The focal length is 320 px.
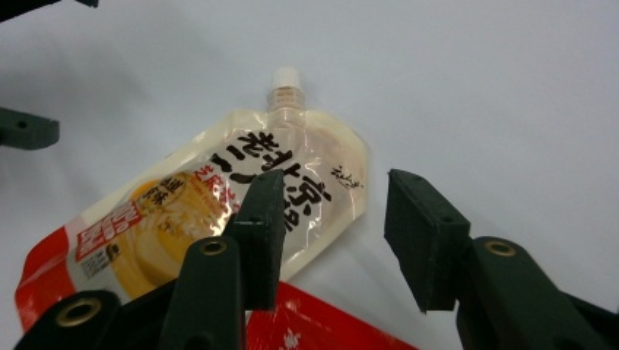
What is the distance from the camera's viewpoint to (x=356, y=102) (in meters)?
0.191

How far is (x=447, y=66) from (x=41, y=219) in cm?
24.9

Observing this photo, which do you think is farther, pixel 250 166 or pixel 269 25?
pixel 269 25

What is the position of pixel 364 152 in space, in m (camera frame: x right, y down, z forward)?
(0.029, -0.012, 0.169)

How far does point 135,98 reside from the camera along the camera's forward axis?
207 millimetres

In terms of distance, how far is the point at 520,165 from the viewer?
0.161 metres

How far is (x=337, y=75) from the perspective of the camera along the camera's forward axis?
0.205 m

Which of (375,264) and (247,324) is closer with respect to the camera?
(247,324)

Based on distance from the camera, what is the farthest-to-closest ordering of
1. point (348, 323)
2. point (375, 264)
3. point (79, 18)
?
point (79, 18) → point (375, 264) → point (348, 323)

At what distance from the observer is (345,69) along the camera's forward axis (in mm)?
208

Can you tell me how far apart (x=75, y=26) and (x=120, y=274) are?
23.5 centimetres

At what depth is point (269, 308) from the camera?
76 millimetres

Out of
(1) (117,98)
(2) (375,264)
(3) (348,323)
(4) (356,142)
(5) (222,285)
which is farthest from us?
(1) (117,98)

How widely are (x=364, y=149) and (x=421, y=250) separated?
10.2 cm

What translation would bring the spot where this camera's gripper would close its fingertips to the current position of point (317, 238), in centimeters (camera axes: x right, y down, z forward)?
(-0.5, 2.2, 2.8)

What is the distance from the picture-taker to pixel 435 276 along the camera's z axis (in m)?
0.070

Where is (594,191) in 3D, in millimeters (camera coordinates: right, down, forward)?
(137, 8, 151)

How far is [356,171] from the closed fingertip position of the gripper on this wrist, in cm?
4.8

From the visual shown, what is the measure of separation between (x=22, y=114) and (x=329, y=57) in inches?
6.56

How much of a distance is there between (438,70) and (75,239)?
220 millimetres

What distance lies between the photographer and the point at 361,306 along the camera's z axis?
5.13 inches

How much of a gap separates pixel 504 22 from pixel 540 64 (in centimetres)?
4.7

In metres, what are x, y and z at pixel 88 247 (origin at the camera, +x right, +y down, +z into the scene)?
(-0.095, 0.031, 0.136)

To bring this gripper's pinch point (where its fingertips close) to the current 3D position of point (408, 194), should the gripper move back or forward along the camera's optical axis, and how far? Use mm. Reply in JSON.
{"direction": "back", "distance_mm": 32}

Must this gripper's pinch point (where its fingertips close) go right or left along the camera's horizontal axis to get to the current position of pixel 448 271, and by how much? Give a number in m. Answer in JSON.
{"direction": "right", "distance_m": 0.022}

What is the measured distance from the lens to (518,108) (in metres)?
0.181

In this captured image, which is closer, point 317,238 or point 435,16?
point 317,238
